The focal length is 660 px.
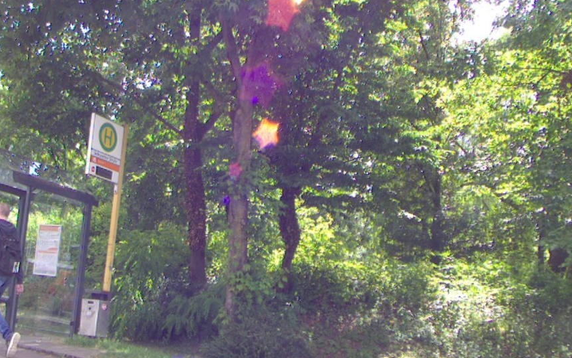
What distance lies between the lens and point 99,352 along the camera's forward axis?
9046mm

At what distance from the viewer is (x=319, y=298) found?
14605mm

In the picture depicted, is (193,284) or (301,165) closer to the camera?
(301,165)

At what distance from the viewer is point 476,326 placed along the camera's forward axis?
1275cm

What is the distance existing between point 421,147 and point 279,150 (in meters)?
2.54

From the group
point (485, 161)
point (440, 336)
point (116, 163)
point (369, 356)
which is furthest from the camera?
point (485, 161)

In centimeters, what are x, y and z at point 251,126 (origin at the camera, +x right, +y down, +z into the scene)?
(-57, -77, 1055)

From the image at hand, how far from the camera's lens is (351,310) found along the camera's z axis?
1380 centimetres

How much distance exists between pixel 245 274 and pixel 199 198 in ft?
13.8

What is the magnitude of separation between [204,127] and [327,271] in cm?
413

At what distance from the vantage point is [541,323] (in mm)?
12585

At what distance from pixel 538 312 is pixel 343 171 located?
15.5 ft

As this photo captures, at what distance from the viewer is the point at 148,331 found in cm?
1240

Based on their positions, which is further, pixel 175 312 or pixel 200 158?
pixel 200 158

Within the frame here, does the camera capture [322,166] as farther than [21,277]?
Yes

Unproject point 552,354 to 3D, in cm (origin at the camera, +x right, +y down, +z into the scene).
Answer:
(455, 292, 1171)

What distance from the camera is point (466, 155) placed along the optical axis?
23.1 meters

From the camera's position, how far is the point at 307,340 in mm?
12316

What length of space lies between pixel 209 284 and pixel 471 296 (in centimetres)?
551

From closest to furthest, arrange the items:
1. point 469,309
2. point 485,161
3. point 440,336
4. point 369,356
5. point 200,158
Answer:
point 369,356 → point 440,336 → point 469,309 → point 200,158 → point 485,161

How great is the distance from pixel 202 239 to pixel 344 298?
329 cm

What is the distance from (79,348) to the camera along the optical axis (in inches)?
364

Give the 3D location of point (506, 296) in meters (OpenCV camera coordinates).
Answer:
(4.39, 2.30, 13.73)
